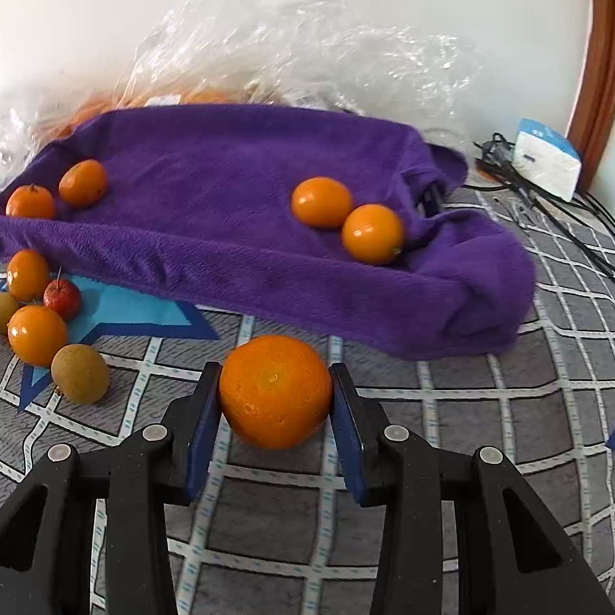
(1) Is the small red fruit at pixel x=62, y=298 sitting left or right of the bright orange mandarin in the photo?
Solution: Left.
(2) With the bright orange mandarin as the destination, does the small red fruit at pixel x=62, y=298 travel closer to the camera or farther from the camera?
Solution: Closer.
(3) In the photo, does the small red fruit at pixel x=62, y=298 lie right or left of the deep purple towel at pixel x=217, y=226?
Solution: Left.
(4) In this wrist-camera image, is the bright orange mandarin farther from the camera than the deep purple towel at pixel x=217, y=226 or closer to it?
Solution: Closer.
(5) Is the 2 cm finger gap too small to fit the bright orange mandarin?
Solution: Yes.
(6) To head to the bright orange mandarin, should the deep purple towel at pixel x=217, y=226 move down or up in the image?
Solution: Down.
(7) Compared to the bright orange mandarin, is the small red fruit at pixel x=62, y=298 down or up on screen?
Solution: Up.
